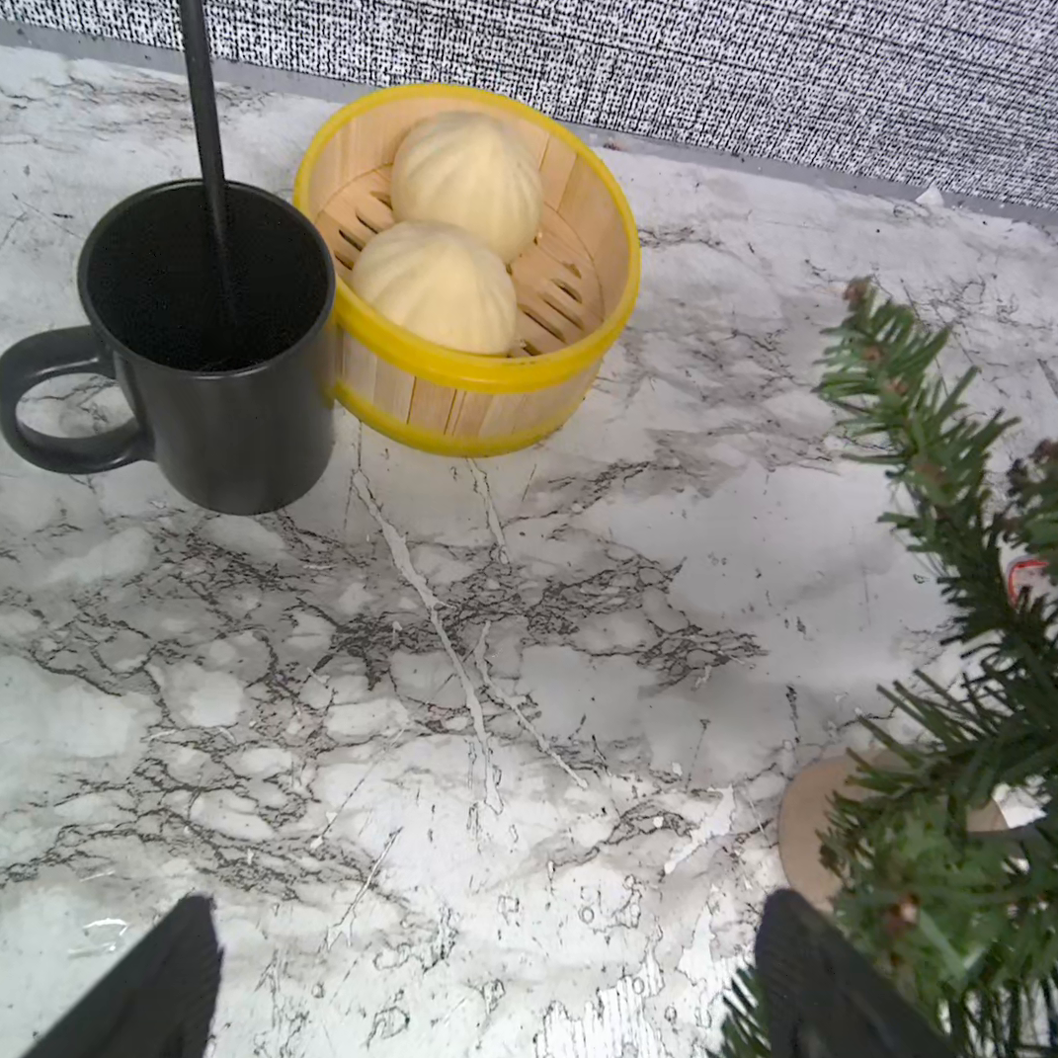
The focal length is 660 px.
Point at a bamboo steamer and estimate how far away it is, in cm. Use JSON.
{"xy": [481, 370], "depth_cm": 27.0}
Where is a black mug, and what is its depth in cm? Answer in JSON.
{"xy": [225, 410], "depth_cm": 22.1}
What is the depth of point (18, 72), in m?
0.349
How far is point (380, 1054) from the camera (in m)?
0.234
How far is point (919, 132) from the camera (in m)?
0.485
